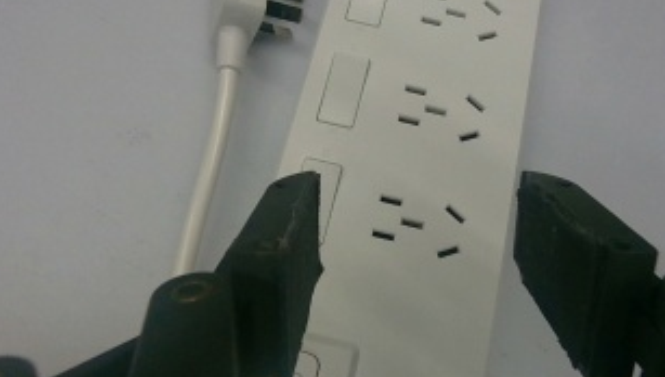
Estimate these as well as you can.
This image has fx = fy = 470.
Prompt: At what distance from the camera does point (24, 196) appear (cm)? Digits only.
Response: 19

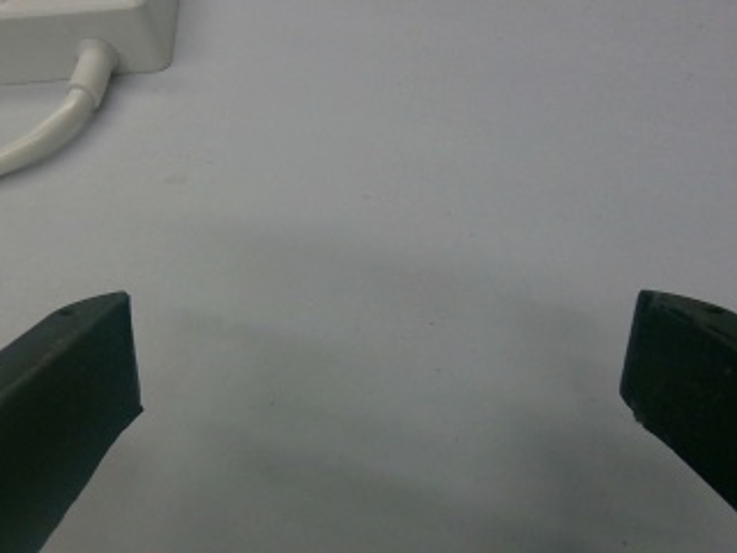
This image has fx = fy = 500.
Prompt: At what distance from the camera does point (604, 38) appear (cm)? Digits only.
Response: 19

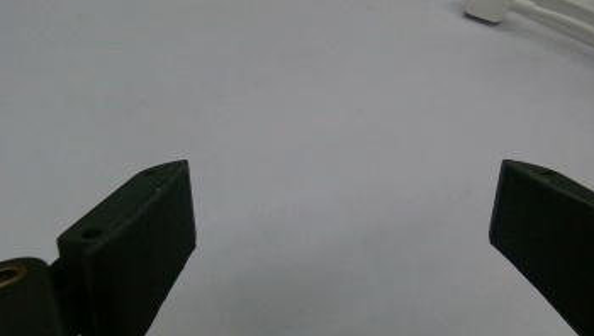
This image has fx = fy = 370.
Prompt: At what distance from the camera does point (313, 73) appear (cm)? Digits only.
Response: 25

